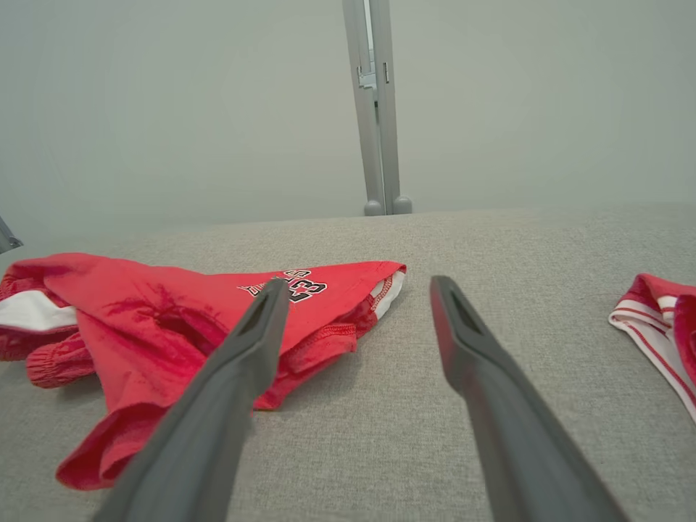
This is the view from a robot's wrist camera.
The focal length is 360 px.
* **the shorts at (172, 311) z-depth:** 24.4 cm
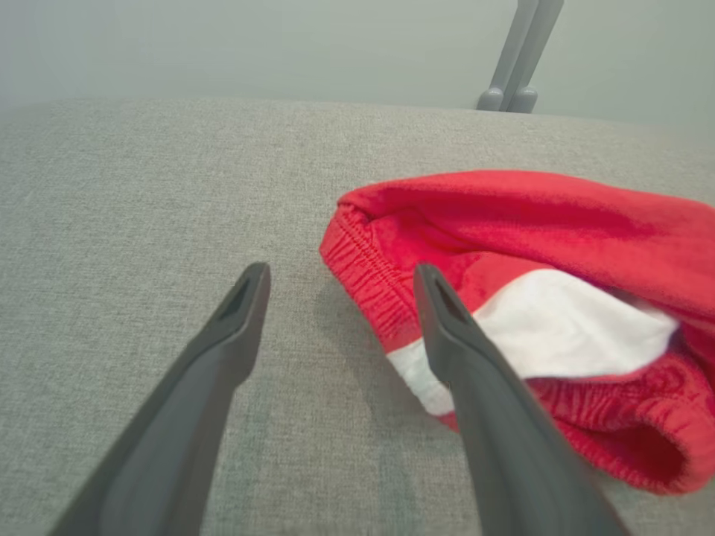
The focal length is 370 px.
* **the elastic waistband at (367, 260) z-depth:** 12.7 cm
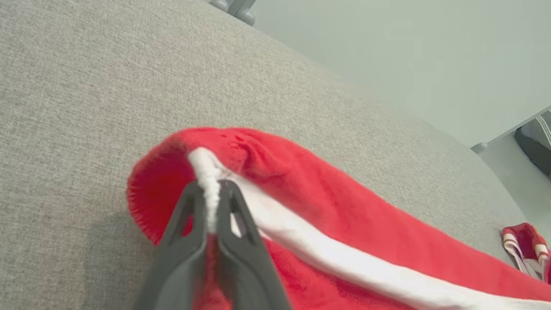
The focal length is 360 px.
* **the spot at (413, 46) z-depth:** 86.9 cm
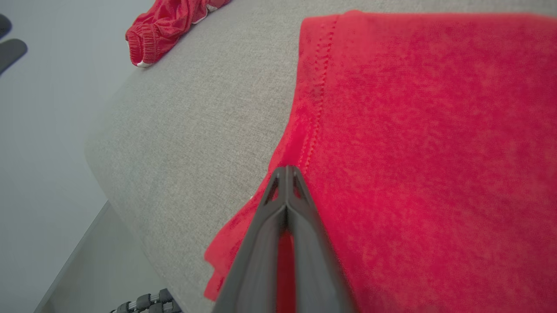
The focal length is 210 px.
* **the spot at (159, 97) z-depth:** 26.3 cm
